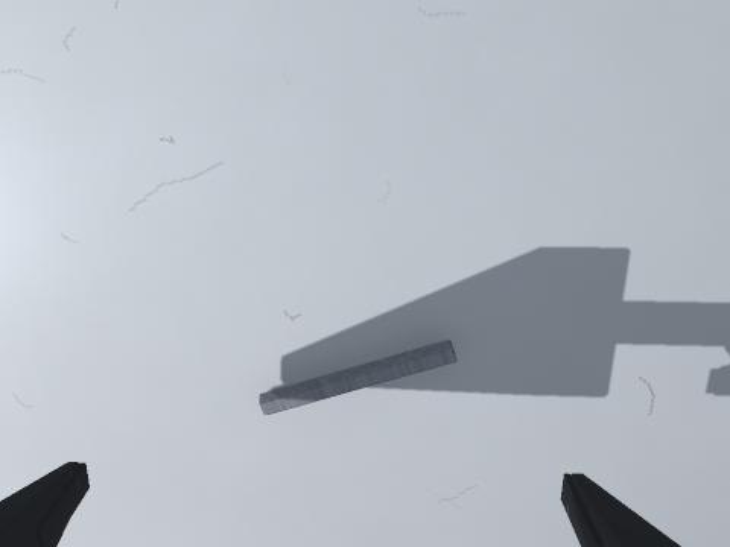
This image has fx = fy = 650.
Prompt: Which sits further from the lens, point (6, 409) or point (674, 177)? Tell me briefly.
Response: point (6, 409)

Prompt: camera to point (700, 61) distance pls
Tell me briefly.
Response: The camera is 14.7 centimeters from point (700, 61).

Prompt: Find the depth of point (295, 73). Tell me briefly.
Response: Estimated at 14.9 centimeters.

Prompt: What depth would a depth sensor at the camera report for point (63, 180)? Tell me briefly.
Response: I'd estimate 15.8 centimeters.

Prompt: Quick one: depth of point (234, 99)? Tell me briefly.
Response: I'd estimate 15.1 centimeters.

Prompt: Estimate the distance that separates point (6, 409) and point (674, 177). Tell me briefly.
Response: Somewhere around 18.7 centimeters.

